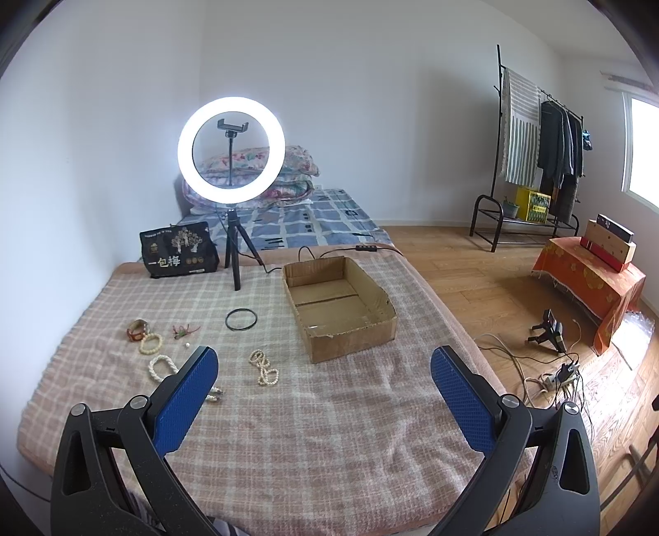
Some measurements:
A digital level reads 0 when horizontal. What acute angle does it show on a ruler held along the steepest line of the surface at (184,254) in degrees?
77
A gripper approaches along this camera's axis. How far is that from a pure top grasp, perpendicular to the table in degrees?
62
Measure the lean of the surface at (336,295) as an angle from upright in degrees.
88
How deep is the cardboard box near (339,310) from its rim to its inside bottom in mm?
57
